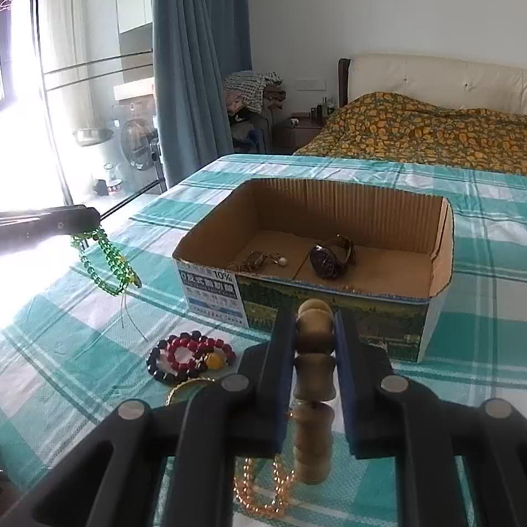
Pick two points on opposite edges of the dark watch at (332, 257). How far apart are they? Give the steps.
Real span ≈ 6.3 cm
Edges: (312, 266), (354, 249)
Span in pixels = √((354 − 312)² + (266 − 249)²) = 45 px
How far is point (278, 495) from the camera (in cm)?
19.5
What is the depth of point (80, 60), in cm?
234.0
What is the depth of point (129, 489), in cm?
4.1
